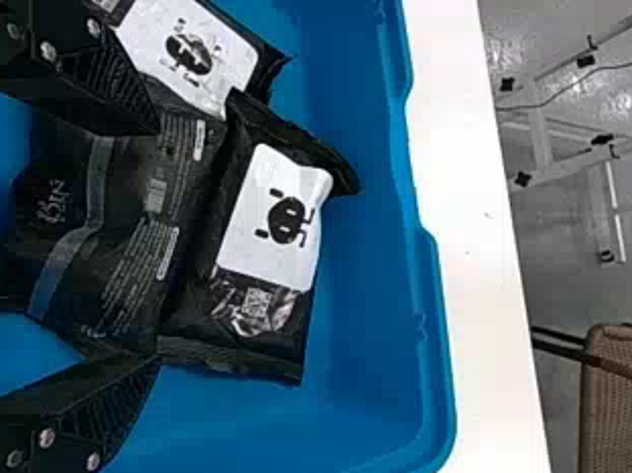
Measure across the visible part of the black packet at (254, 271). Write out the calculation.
Actual size: about 13.2 cm
Edges: (225, 371), (298, 128)
Apparent size = sqrt((298 - 225)^2 + (371 - 128)^2) = 254 px
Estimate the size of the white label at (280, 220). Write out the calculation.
Actual size: about 6.0 cm
Edges: (261, 278), (299, 166)
Apparent size = sqrt((299 - 261)^2 + (278 - 166)^2) = 118 px
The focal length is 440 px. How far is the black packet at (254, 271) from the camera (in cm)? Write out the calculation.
Distance from the camera = focal length * actual size / apparent size = 440 * 13.2 / 254 = 22.9 cm
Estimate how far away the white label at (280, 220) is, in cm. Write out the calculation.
Distance from the camera = focal length * actual size / apparent size = 440 * 6.0 / 118 = 22.4 cm
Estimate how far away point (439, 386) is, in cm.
22.5
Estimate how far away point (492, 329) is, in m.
0.364
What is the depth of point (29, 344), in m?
0.199
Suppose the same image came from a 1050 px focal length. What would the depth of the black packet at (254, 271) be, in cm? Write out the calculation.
Distance from the camera = focal length * actual size / apparent size = 1050 * 13.2 / 254 = 54.6 cm
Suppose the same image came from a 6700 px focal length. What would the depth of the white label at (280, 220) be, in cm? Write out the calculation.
Distance from the camera = focal length * actual size / apparent size = 6700 * 6.0 / 118 = 340.7 cm
